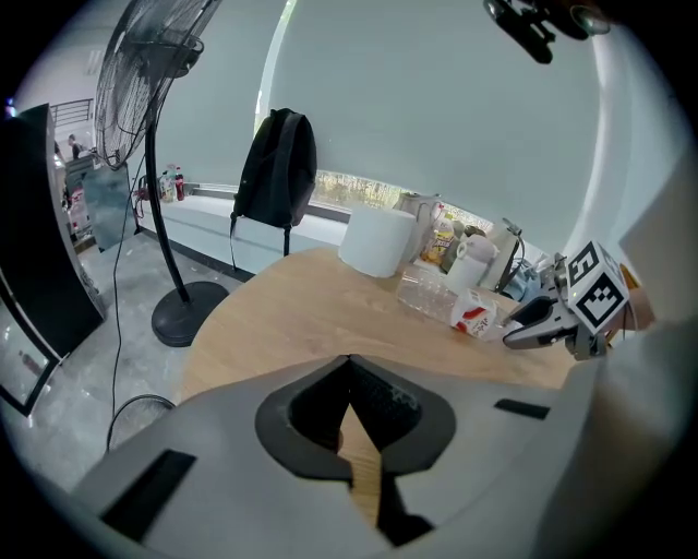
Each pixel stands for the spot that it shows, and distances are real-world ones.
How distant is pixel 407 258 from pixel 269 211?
1.716 feet

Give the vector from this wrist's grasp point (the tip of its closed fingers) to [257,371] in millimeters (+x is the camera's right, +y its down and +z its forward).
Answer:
(-96, 39, 27)

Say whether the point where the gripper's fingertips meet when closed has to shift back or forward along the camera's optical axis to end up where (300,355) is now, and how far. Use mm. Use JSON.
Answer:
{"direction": "forward", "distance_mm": 53}

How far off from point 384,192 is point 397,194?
0.061 metres

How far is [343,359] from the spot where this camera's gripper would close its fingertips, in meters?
0.017

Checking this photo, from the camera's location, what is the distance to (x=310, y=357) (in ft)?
0.535

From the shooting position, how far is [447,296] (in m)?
0.320

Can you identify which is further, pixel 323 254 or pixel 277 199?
pixel 277 199

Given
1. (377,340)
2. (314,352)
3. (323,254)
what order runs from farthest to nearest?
(323,254) → (377,340) → (314,352)

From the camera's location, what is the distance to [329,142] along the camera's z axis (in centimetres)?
59.2

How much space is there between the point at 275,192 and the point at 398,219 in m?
0.458

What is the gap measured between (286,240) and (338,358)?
607 millimetres

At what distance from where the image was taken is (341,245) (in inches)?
14.15

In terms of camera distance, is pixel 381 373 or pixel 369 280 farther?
pixel 369 280

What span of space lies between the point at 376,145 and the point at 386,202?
25.6 centimetres

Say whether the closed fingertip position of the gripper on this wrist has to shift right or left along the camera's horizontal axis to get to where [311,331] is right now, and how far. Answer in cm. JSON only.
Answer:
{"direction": "left", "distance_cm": 5.2}

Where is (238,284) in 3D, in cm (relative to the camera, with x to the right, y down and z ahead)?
(-62.1, 3.9, 83.8)

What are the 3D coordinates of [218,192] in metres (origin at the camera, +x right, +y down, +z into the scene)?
(-0.886, -0.584, 0.890)

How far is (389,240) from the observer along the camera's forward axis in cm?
29.1

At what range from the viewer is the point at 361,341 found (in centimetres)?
19.4

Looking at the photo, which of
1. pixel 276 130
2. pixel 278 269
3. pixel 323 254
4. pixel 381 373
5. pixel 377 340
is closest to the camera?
pixel 381 373

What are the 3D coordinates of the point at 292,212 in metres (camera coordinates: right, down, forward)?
(-0.200, -0.238, 0.562)

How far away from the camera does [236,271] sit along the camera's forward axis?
815 millimetres

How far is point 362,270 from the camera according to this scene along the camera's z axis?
1.084ft

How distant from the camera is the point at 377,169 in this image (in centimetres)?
61.2
